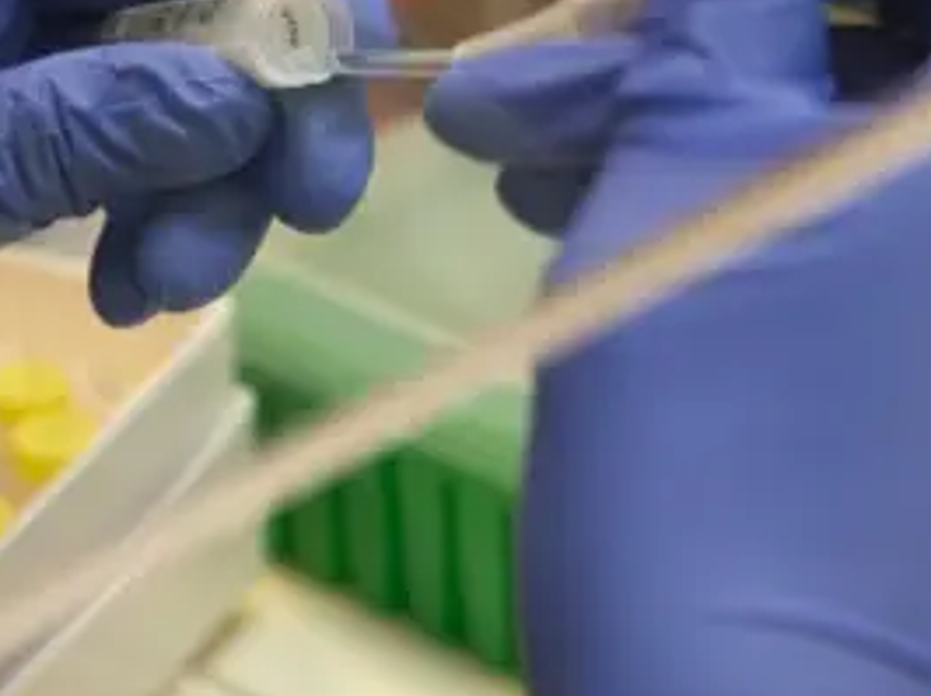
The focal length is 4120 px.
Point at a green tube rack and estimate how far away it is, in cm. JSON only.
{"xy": [372, 341], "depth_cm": 80.2}
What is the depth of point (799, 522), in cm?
57.4
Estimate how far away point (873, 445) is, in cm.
57.5
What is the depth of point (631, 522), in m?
0.58
